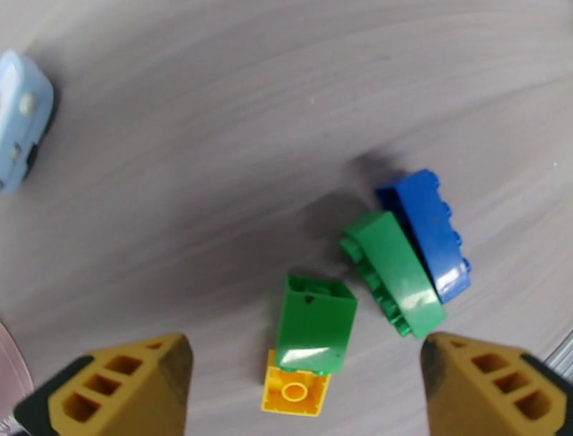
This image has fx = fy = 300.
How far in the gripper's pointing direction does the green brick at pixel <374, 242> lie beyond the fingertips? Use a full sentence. Measured along the approach axis, the fingertips are short of the green brick at pixel <374, 242> by 4.4 centimetres.
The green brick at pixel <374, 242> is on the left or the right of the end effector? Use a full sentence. For alignment with the green brick at pixel <374, 242>, the direction of travel is right.
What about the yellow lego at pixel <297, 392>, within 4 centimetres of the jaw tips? No
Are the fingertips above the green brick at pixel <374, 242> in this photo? No.
